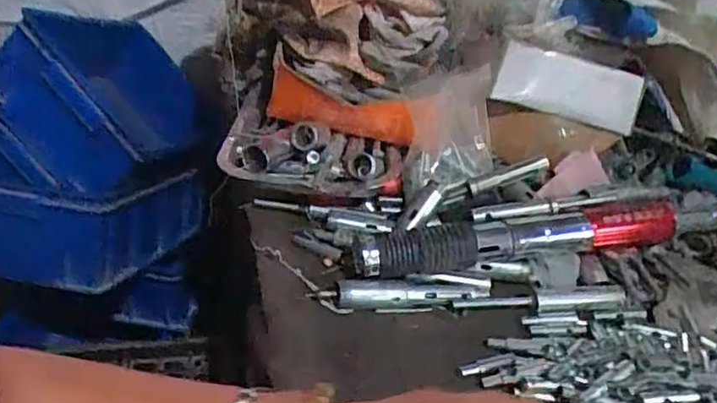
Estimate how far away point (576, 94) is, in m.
0.625
